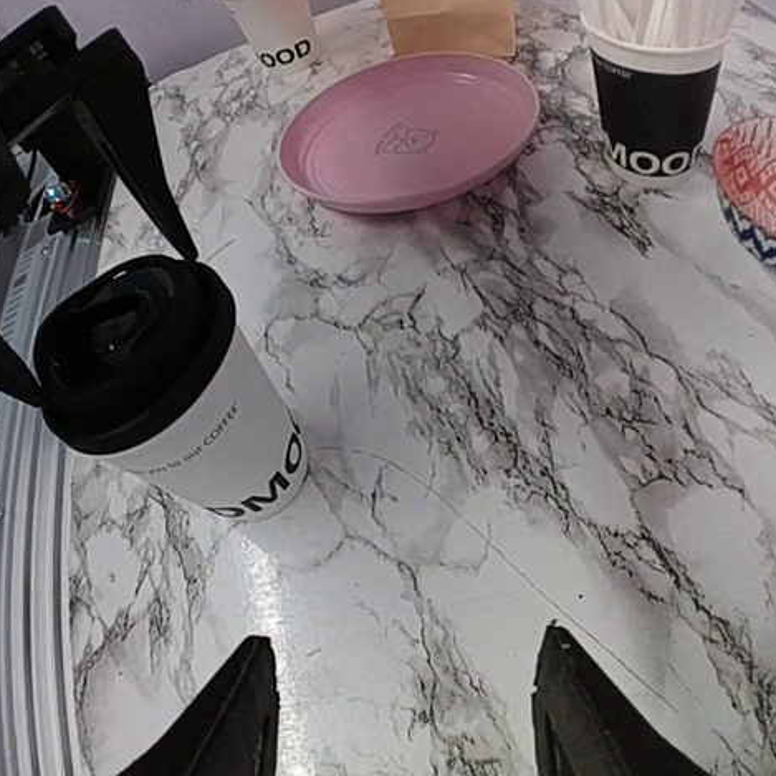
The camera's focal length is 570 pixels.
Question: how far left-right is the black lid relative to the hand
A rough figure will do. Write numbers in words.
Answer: ninety millimetres to the left

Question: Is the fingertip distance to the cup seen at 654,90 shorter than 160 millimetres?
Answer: no

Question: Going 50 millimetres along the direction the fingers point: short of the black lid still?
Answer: yes

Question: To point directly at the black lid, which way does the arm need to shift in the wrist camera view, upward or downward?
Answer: up

